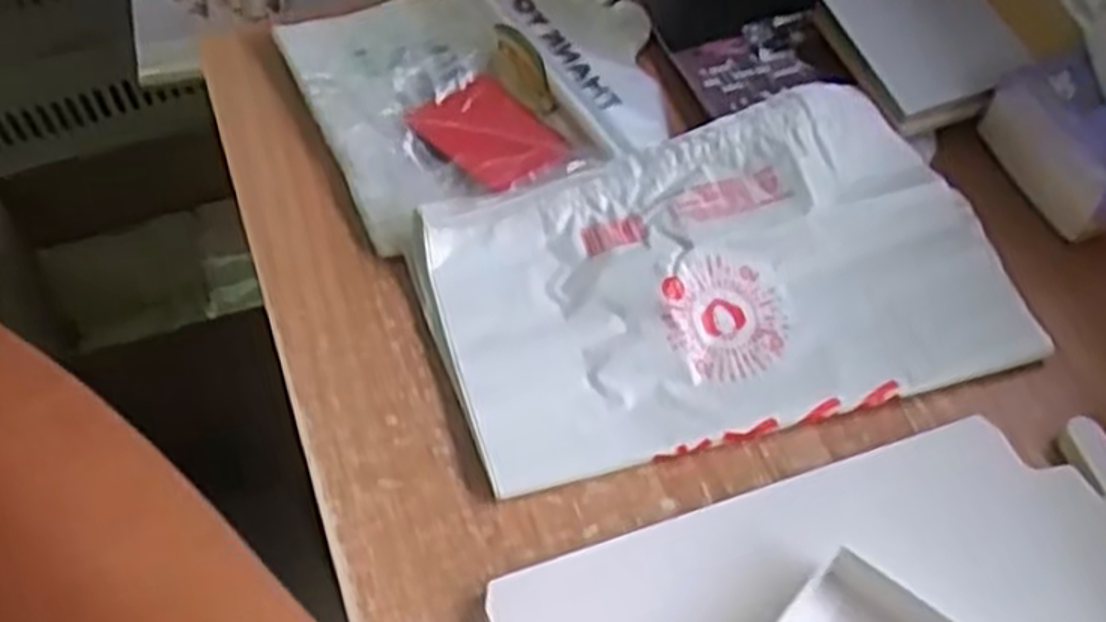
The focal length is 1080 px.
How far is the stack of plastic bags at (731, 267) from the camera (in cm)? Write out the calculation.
Opposite edges: (439, 356), (971, 206)
True size: about 30.4 cm
Size in the image = sqrt((971 - 439)^2 + (356 - 206)^2) = 553 px
Distance from the camera = focal length * true size / size in the image = 1080 * 30.4 / 553 = 59.4 cm
